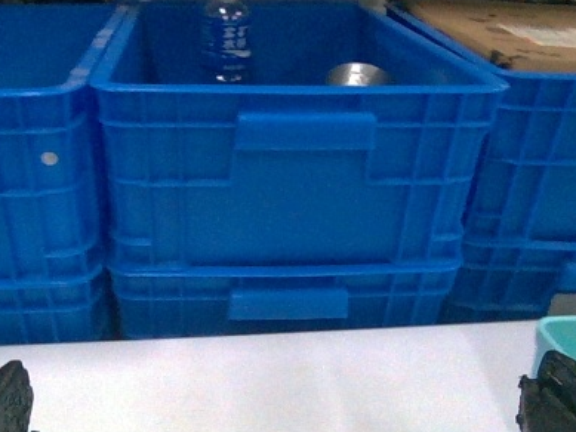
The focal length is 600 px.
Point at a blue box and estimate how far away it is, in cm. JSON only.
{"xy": [285, 167], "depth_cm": 46.3}
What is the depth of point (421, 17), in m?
0.727
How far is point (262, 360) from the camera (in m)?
0.485
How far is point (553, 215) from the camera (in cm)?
54.4
